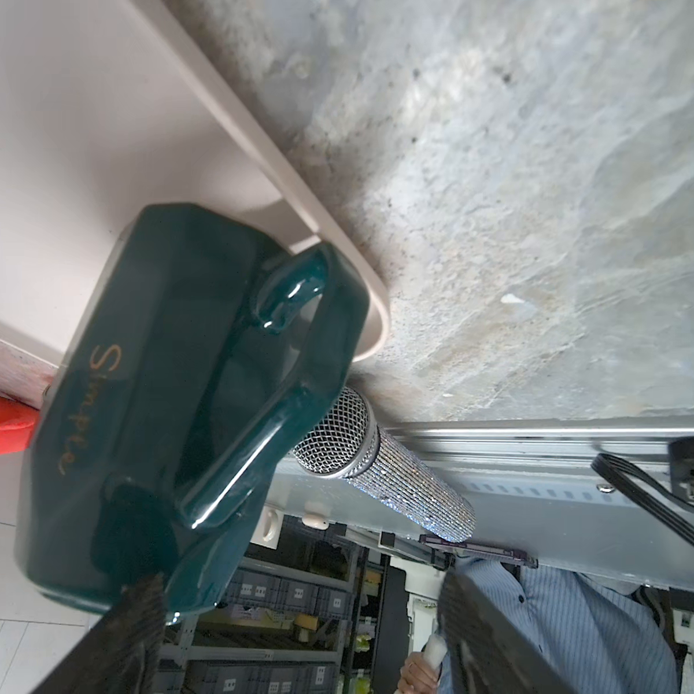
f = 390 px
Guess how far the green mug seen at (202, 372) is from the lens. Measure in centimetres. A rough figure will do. About 11 centimetres.
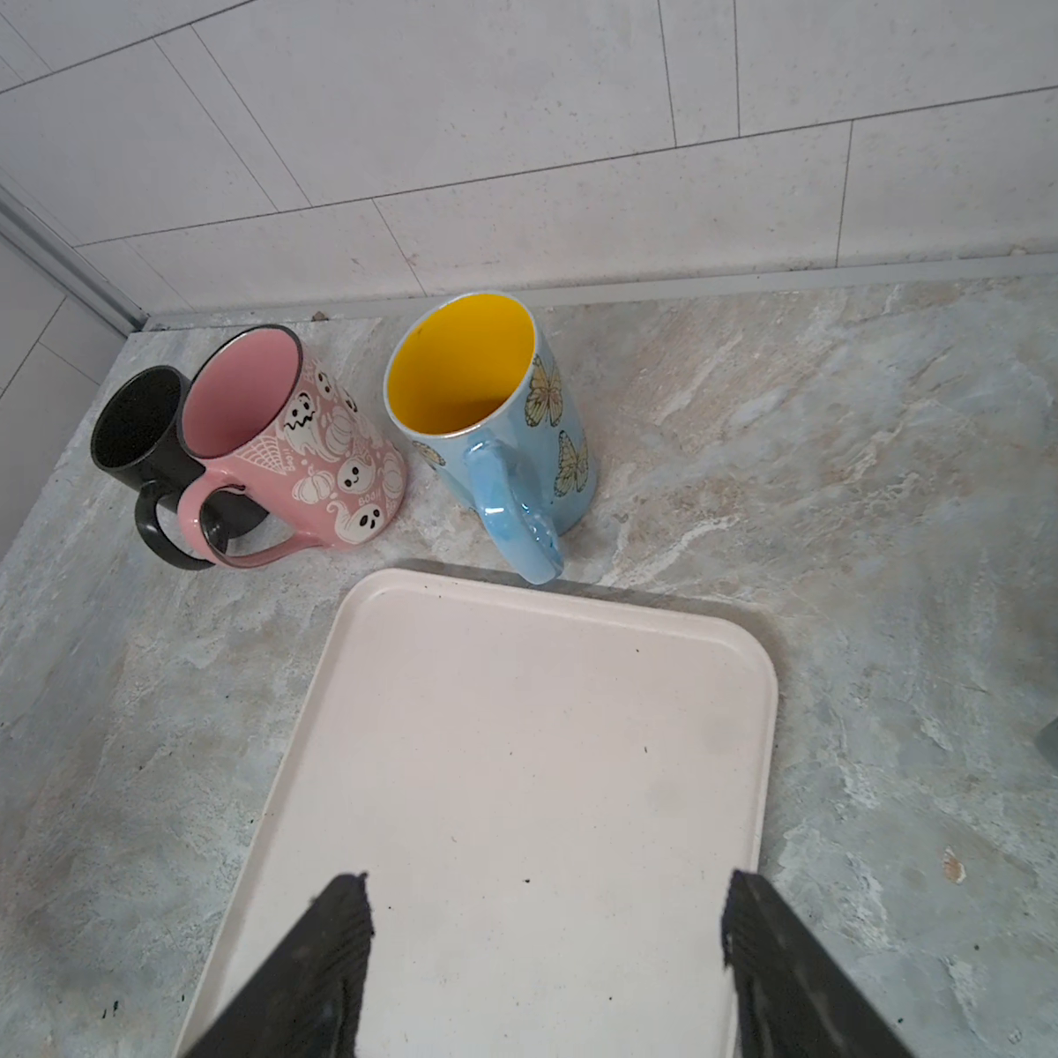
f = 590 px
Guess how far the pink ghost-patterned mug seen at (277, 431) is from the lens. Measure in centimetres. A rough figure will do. About 32 centimetres.
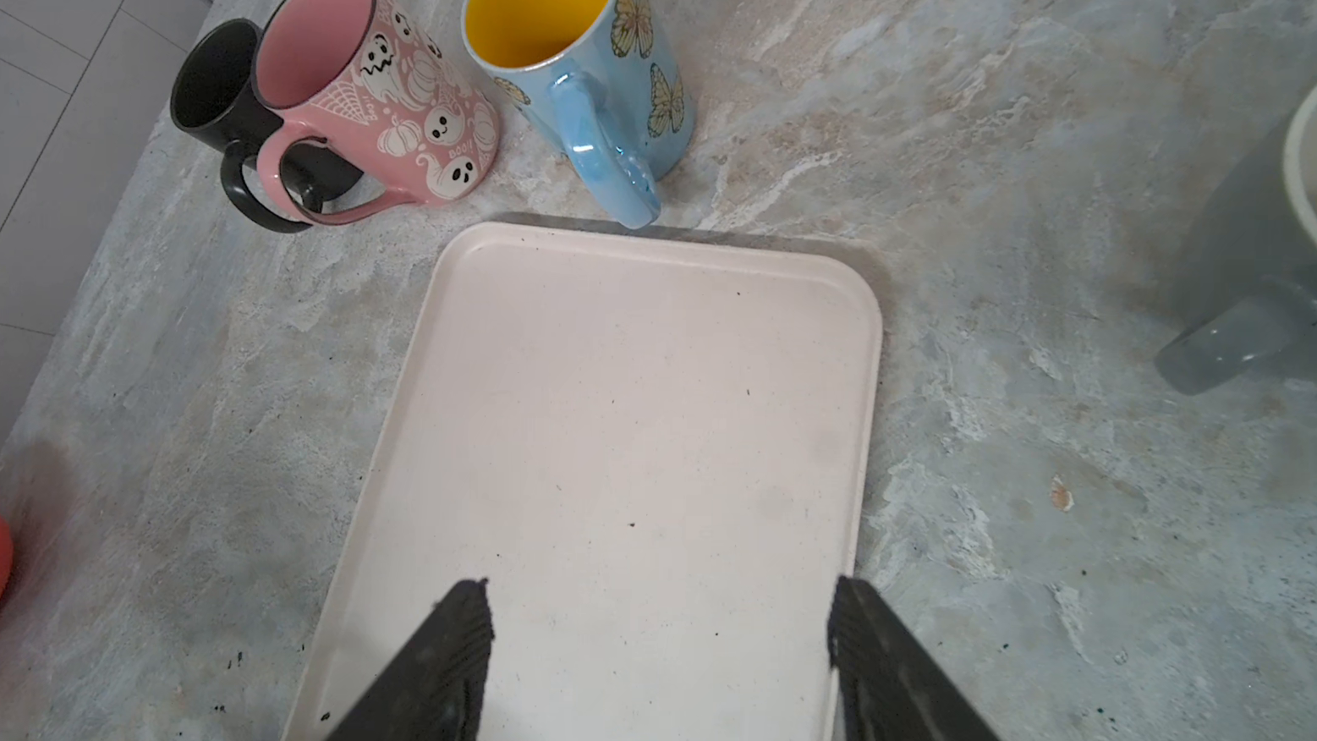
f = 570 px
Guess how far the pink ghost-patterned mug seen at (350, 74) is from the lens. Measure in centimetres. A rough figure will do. About 29 centimetres.
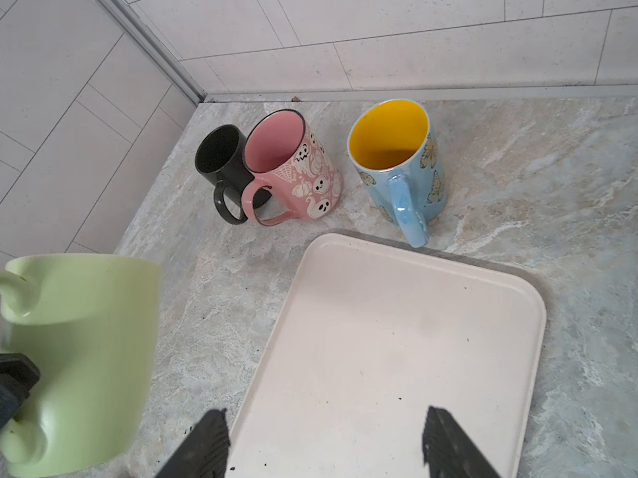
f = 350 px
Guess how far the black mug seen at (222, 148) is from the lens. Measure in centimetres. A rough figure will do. About 53 centimetres.
